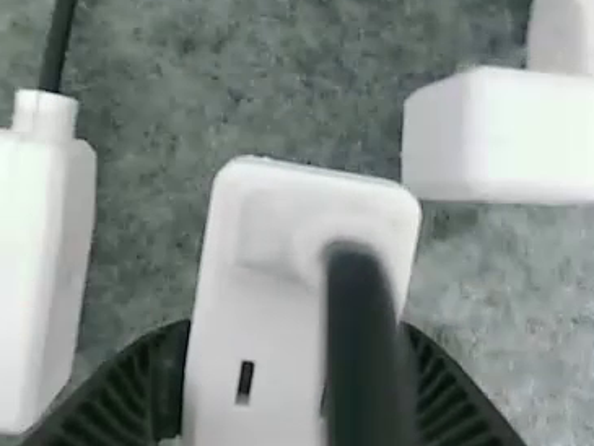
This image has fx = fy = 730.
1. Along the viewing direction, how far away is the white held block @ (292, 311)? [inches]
Its depth is about 4.3 in.
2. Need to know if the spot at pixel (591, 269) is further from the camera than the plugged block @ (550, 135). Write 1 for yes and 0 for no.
1
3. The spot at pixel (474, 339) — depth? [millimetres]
Looks like 167 mm.
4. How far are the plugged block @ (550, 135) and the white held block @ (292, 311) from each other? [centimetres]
Best guess: 5.3 cm.
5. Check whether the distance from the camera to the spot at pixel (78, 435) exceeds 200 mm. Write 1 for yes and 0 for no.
0
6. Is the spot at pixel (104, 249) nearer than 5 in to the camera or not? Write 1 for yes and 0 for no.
0
